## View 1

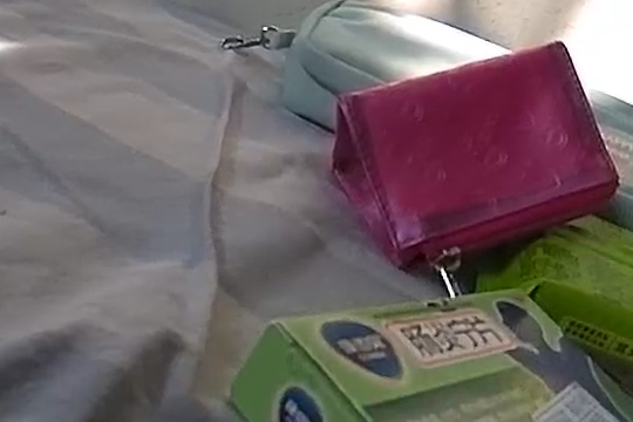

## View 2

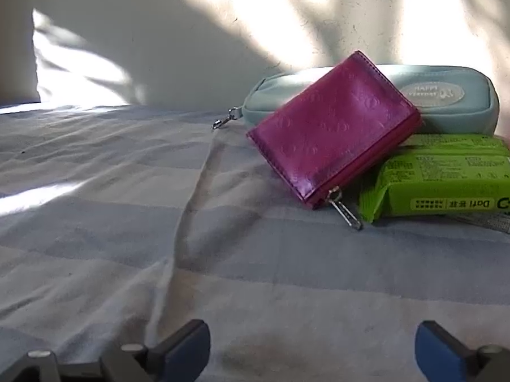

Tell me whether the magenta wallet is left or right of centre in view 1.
right
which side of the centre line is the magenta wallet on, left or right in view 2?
right
